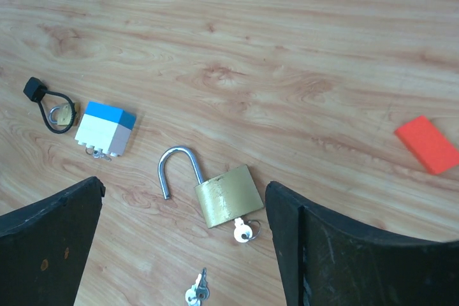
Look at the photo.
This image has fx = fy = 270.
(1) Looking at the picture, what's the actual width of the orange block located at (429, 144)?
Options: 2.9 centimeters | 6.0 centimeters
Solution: 2.9 centimeters
